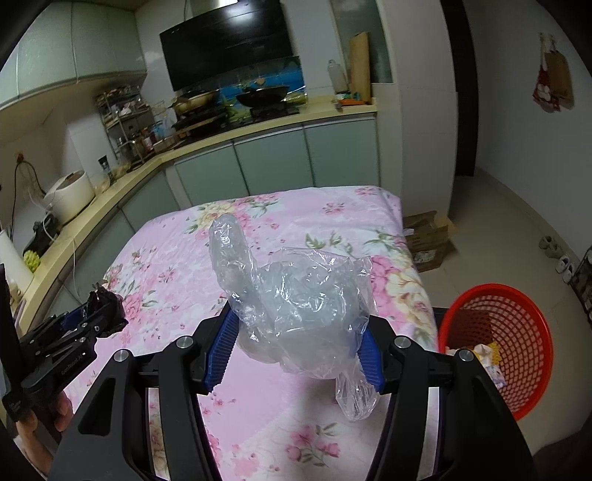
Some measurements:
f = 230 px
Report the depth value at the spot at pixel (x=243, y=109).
The depth is 1396 millimeters.

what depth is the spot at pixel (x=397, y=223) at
That's 382 millimeters.

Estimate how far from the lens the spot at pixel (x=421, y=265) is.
Somewhere near 1037 millimeters.

